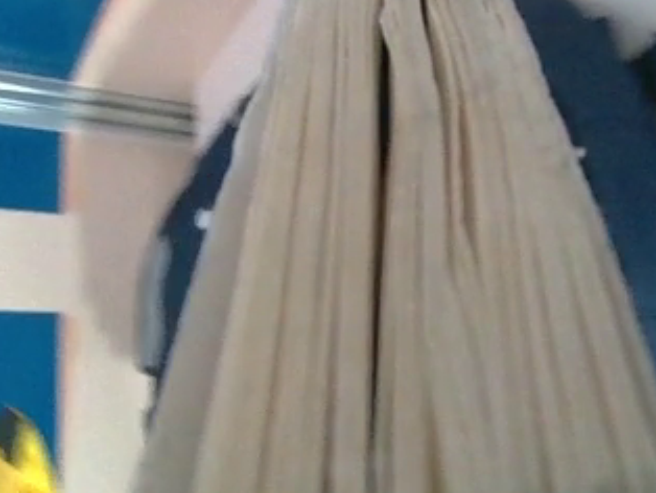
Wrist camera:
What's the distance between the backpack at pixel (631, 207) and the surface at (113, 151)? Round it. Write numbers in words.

seventy-four centimetres

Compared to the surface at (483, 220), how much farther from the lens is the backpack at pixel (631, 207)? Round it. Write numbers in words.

twenty-four centimetres

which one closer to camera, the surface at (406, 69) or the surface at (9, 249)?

the surface at (406, 69)

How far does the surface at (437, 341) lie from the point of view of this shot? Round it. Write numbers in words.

six centimetres

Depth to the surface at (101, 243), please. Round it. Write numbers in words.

ninety centimetres

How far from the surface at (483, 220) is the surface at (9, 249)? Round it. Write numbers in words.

eighty-five centimetres

